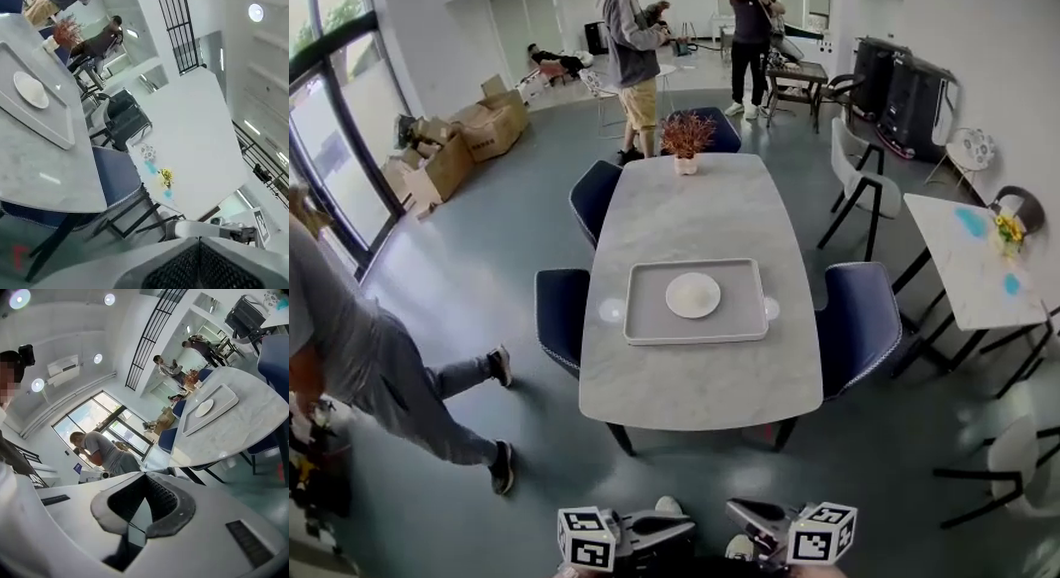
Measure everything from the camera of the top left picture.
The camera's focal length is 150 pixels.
Looking at this photo, is pixel (278, 136) or pixel (210, 250) farther from where the picture was taken?
=> Pixel (278, 136).
Looking at this photo, is pixel (155, 209) or pixel (256, 201) farther from where the picture was taken?
=> Pixel (256, 201).
Looking at this photo, is pixel (70, 64) or pixel (206, 101) farther from where the picture was taken?
=> Pixel (206, 101).
Tell me how far it is between pixel (70, 64) and pixel (256, 201). Report lengths in metres. Round it.
=> 4.8 m.
I'd like the distance from the camera to pixel (134, 44). Report lengths in metres. Round it.
=> 4.8 m.
